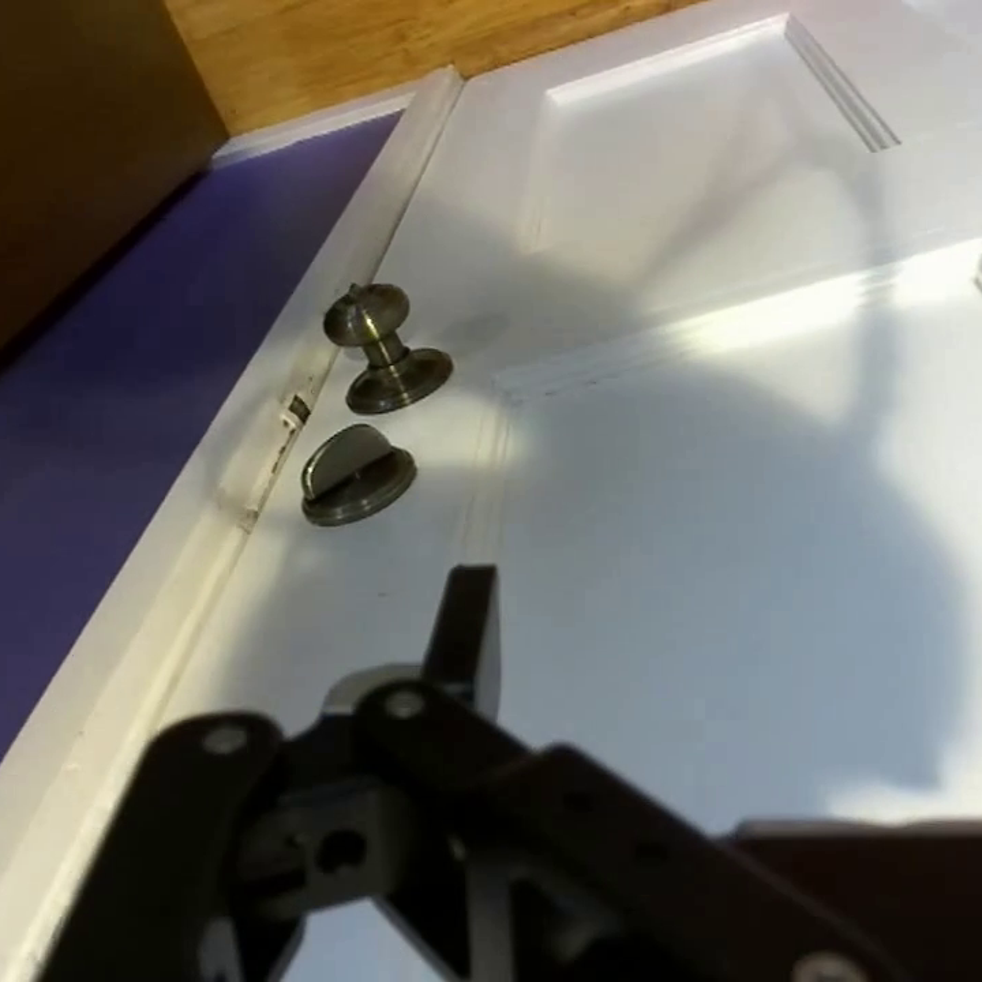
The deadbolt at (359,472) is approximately 0.057 m in width.
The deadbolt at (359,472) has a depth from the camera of 0.521 m.
